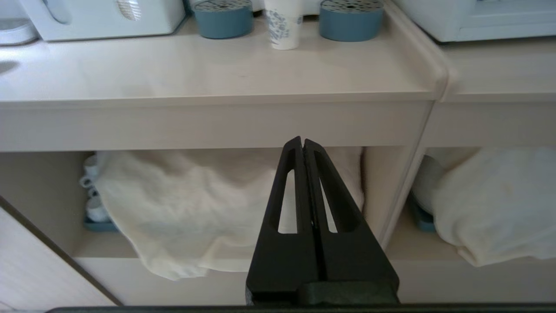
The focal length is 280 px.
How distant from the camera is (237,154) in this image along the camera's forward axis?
72.1cm

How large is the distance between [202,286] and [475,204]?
0.785 m

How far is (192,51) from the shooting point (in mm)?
524

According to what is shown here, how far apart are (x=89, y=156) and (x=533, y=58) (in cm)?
103.5

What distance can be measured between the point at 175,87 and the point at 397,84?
0.322m

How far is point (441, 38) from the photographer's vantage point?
0.469 m

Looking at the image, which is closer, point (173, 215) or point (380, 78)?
point (380, 78)

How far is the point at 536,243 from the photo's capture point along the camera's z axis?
696 mm

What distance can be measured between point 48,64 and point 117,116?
218 millimetres

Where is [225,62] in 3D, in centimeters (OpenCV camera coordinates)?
(-9.0, -16.3, 48.1)

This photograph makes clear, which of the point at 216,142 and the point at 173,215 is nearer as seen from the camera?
the point at 216,142

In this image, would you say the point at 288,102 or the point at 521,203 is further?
the point at 521,203

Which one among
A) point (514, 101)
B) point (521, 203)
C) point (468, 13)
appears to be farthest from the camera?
point (521, 203)

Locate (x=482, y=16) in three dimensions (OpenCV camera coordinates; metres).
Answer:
(0.325, -0.226, 0.449)

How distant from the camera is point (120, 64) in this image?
49.4cm

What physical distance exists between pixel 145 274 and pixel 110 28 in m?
0.653

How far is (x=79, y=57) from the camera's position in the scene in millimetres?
527

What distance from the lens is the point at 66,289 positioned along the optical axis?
34.39 inches

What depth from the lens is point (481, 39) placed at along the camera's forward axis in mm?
470

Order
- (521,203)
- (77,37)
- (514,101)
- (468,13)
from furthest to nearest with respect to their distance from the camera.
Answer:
(521,203) > (77,37) > (468,13) > (514,101)

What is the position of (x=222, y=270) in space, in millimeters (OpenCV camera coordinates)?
(-146, 291, 733)

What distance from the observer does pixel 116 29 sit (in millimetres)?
579

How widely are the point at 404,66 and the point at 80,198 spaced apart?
87.5 cm
